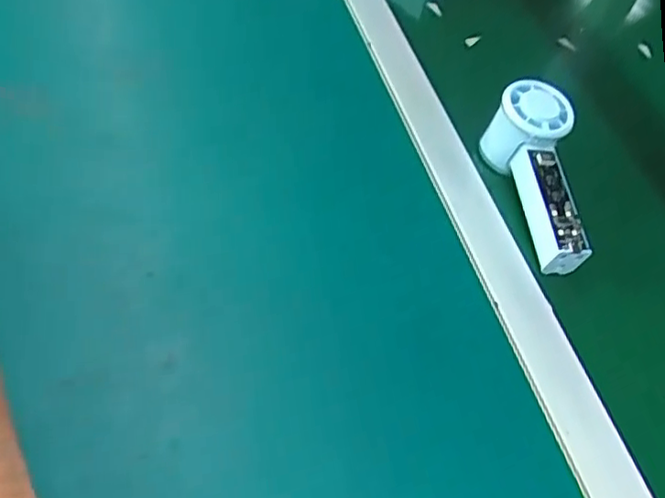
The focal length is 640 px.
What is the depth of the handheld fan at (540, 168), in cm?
48.3
